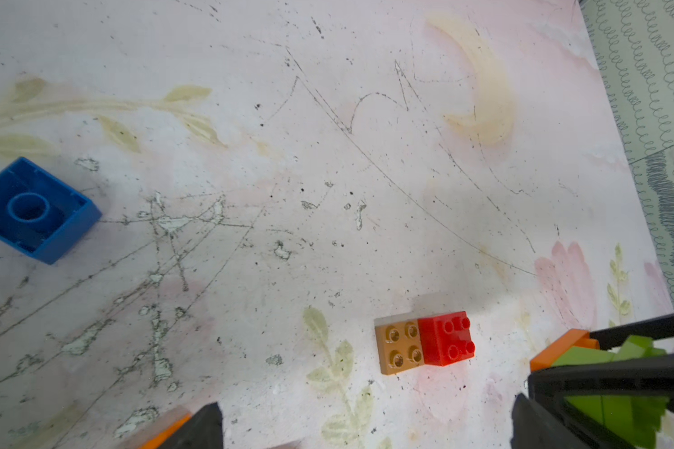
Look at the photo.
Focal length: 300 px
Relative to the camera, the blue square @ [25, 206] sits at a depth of 5.3 inches.
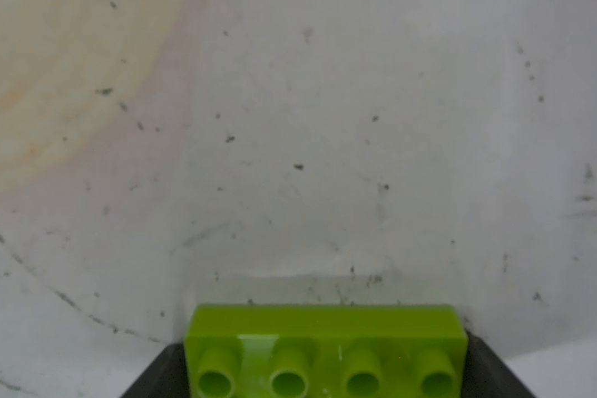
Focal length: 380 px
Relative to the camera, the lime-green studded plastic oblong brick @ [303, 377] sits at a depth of 3.2 inches.
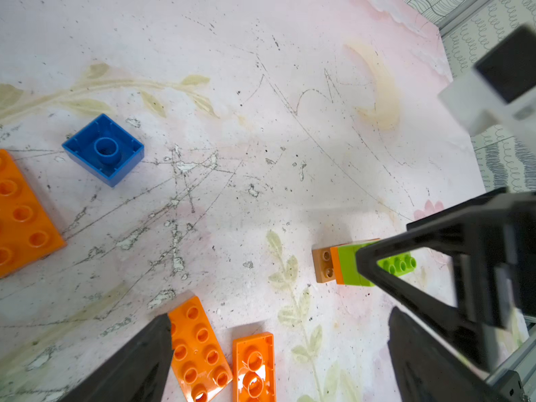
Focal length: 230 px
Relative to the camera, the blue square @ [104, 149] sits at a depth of 6.1 inches.
